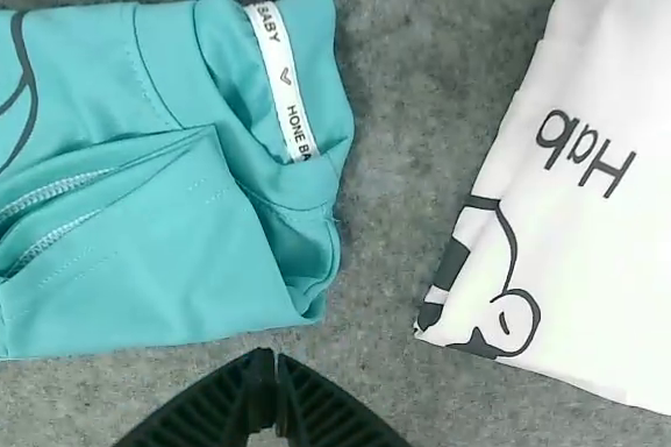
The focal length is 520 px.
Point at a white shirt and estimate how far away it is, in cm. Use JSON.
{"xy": [555, 233], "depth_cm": 20.2}
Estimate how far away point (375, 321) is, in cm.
23.3
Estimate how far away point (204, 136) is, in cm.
18.4
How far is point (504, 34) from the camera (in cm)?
19.1
